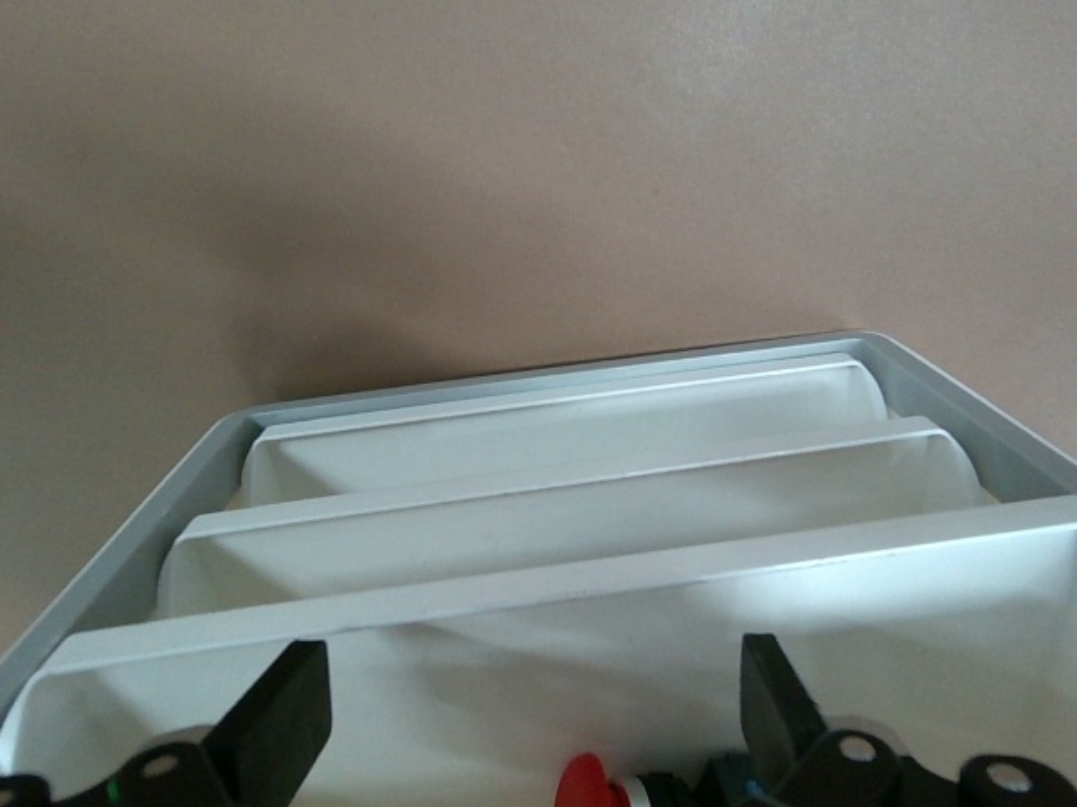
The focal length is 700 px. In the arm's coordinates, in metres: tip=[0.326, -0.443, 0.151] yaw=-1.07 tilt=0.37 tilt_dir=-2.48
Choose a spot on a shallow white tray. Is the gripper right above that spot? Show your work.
Shallow white tray: at (690, 408)
Where the gripper would land: (538, 653)
Offset right in the image ≈ 0.063 m
Offset up in the image ≈ -0.006 m (as if seen from straight overhead; perspective puts the point's pixel above the landing spot)
Image right, in the arm's axes = (cos(yaw), sin(yaw)) = (cos(-1.07), sin(-1.07)) = (0.480, -0.877)
Image up, in the arm's axes = (-sin(yaw), cos(yaw)) = (0.877, 0.480)
Move = offset right * image right + offset up * image up = 0.063 * (0.480, -0.877) + (-0.006) * (0.877, 0.480) = (0.025, -0.058) m
Target = tip + move = (0.326, -0.443) + (0.025, -0.058) = (0.351, -0.501) m
Length of the move = sqrt(0.025^2 + (-0.058)^2) = 0.063 m
Lined up (within 0.02 m)? 0.063 >= 0.02, so no
